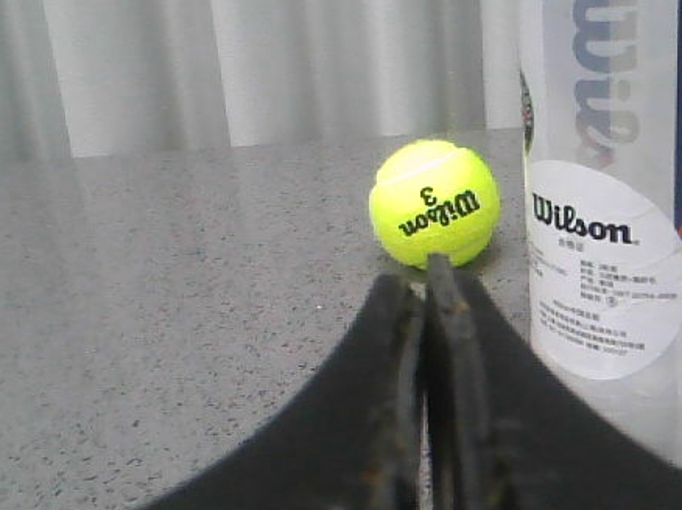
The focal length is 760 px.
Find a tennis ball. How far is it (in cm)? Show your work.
Location: (436, 198)
Endpoints: (369, 204), (499, 204)
Apparent size = 499 - 369 = 130 px
True size ~ 6.6 cm
Distance = focal length * true size / apparent size = 760 * 6.6 / 130 = 38.6 cm
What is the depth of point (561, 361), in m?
0.246
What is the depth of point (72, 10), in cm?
65.5
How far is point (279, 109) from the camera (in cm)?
69.0
